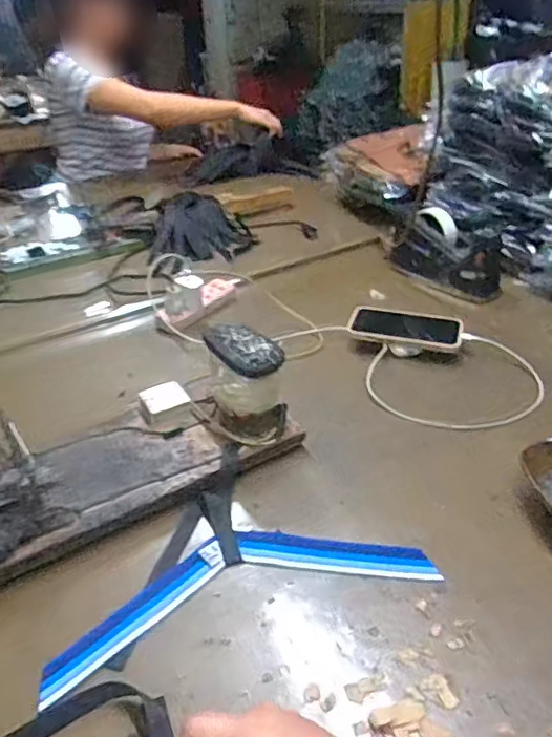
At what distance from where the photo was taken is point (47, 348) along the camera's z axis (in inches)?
37.58

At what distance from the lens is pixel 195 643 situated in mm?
481

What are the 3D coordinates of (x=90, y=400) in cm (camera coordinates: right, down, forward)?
(-24.2, 4.2, 77.0)

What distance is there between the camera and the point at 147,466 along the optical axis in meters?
0.617

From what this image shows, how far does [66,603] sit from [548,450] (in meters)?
0.484

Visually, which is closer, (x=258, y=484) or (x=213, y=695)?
(x=213, y=695)

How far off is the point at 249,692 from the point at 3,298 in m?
0.855

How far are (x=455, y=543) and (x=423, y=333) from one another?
0.367 metres

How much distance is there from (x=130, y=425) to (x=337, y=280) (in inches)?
20.88

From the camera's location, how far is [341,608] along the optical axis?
0.496 meters

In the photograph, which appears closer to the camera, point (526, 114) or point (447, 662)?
point (447, 662)

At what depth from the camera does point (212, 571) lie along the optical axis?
0.531 meters

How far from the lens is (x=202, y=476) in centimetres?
60.3

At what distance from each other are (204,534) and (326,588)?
13.2 centimetres

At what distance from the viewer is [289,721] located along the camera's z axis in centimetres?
37.0

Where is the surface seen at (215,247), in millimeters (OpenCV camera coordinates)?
(-120, -241, 1168)

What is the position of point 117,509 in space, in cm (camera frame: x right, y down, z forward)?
(-15.4, 13.7, 56.9)

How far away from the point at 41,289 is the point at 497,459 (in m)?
0.839

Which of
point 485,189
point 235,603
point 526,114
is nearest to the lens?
point 235,603

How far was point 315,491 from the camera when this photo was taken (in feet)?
2.018

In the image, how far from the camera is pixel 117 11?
1.770 m

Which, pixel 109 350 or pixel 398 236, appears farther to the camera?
pixel 398 236

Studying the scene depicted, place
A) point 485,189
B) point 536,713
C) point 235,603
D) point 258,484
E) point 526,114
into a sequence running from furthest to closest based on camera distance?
point 485,189, point 526,114, point 258,484, point 235,603, point 536,713
